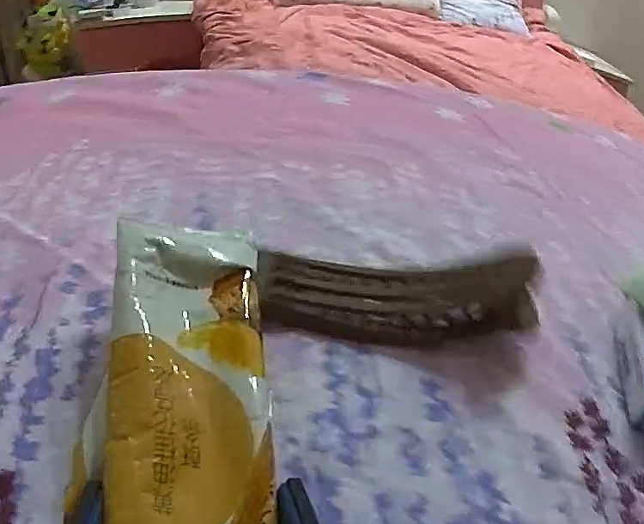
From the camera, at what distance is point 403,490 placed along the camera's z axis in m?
0.13

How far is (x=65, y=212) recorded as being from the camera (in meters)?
0.21

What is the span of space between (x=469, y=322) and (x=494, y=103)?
0.885ft

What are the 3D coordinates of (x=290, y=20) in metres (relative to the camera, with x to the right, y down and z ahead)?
(-0.057, -0.746, 1.510)

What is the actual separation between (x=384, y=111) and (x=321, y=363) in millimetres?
221

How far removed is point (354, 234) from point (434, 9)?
78.80 inches

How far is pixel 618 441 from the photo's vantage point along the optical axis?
6.28 inches

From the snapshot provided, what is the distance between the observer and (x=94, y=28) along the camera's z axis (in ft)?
5.47

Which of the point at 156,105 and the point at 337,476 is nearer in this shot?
the point at 337,476

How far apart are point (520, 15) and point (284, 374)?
238.2 cm

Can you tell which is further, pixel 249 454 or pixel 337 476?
pixel 337 476

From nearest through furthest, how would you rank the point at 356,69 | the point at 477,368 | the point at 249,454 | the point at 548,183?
the point at 249,454
the point at 477,368
the point at 548,183
the point at 356,69

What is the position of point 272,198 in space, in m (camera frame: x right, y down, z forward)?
(-0.021, -0.029, 0.237)

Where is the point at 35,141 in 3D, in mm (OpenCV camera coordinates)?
(-158, -77, 268)

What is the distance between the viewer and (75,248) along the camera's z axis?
19.6cm

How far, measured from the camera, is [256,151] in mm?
270

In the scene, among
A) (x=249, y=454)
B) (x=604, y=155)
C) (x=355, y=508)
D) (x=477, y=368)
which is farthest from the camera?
(x=604, y=155)

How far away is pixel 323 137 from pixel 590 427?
0.660 ft

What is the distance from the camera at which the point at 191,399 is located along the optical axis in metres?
0.11

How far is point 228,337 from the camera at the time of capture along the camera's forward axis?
4.95 inches

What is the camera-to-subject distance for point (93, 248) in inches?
7.72

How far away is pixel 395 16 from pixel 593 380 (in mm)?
1861

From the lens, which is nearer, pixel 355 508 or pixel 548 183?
pixel 355 508
